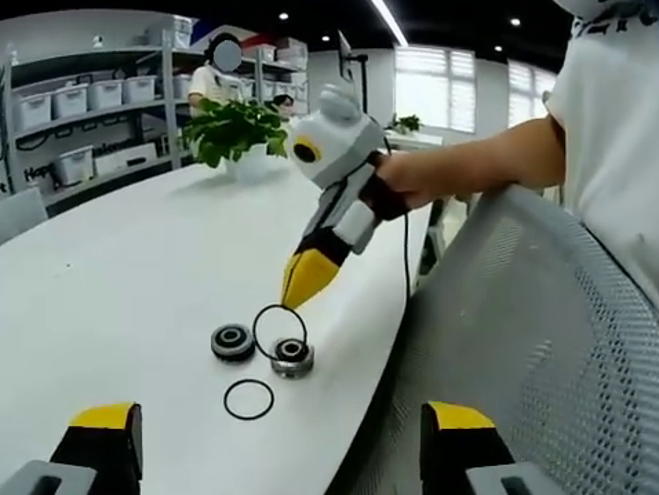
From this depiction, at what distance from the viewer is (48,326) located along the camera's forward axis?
0.255m

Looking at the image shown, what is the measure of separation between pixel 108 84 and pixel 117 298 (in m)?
2.234

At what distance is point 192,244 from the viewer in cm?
49.5

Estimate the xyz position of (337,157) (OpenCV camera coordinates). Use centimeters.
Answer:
(0.8, -7.7, 24.2)

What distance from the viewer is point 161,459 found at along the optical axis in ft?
0.496

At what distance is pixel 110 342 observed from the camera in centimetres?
25.6

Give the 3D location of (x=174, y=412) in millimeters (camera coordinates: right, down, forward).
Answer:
(-130, 141, 194)

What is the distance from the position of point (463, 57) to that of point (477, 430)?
21.075ft

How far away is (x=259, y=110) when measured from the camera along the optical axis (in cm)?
86.1

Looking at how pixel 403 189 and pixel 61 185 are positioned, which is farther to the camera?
pixel 61 185

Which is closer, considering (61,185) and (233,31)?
(61,185)

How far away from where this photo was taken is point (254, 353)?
0.271 m

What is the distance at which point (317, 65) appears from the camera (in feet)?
17.263

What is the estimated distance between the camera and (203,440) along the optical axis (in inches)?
6.94

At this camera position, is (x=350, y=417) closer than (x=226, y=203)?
Yes

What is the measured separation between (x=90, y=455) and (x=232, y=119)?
3.014ft

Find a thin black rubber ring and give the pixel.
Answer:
[279,327]

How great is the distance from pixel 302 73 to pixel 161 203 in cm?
458.8
